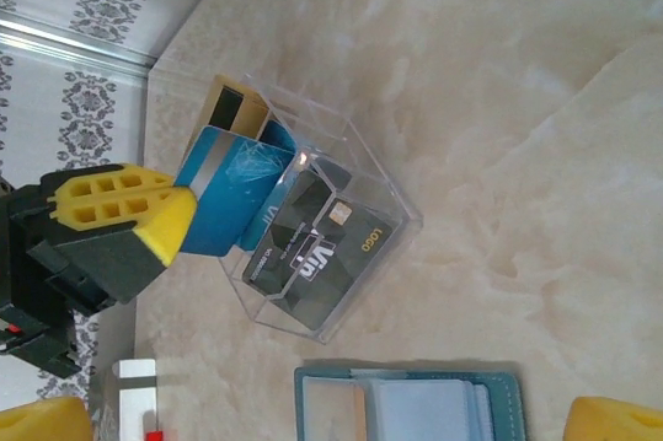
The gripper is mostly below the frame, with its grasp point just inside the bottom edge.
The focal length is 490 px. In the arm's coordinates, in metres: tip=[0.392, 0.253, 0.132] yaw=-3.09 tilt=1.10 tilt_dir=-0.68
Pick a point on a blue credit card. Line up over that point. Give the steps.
Blue credit card: at (222, 200)
Where the gripper would land: (622, 383)
Error right in the picture ≈ -0.160 m
Error up in the picture ≈ 0.087 m
Picture right, in the arm's axes = (cos(yaw), sin(yaw)) = (cos(-3.09), sin(-3.09)) = (-0.999, -0.052)
Picture up, in the arm's axes = (-sin(yaw), cos(yaw)) = (0.052, -0.999)
Move = error right × picture right + error up × picture up = -0.160 × (-0.999, -0.052) + 0.087 × (0.052, -0.999) = (0.164, -0.079) m
Goal = tip + move = (0.392, 0.253) + (0.164, -0.079) = (0.556, 0.174) m
Length of the move = √(0.164² + (-0.079)²) = 0.182 m
Lined up to begin with (within 0.02 m)? 0.182 ≥ 0.02, so no
